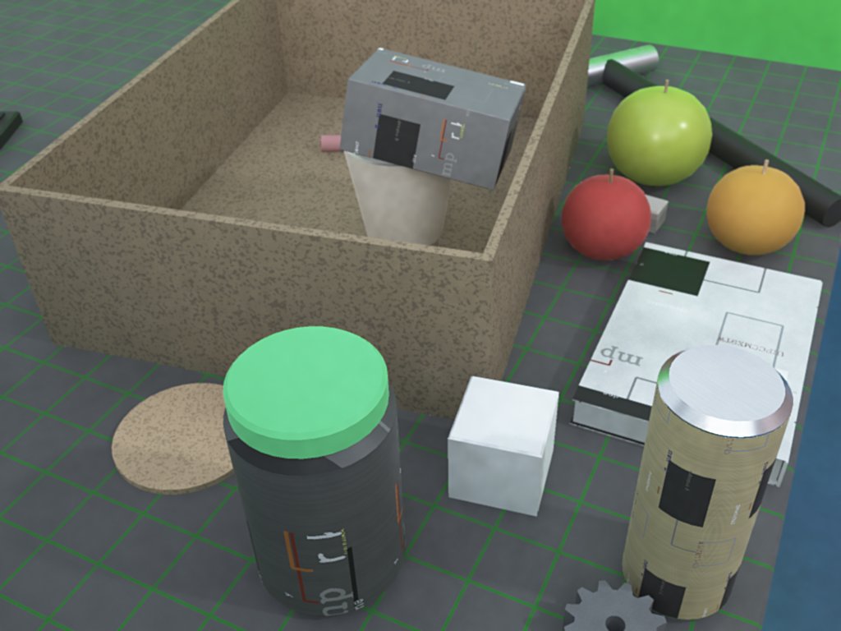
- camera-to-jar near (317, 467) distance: 35.9 centimeters
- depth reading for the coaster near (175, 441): 51.6 centimeters
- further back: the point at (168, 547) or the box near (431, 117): The box near (431, 117)
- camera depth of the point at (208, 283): 51.6 centimeters
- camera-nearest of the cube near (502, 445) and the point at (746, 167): The cube near (502, 445)
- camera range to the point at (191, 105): 70.9 centimeters
